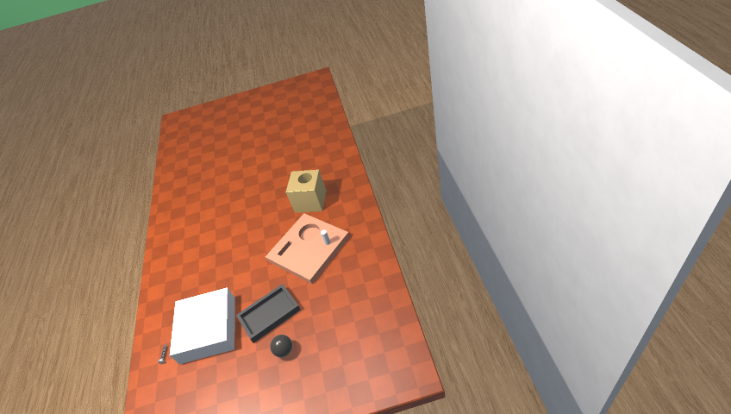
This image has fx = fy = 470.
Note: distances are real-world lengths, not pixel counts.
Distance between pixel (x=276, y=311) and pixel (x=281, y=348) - 10.1 cm
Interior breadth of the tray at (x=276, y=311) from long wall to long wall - 5.3 cm
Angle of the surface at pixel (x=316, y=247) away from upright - 90 degrees
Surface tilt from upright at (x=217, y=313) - 90 degrees
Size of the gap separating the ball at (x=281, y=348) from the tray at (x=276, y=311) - 3.4 cm
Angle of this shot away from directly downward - 43 degrees
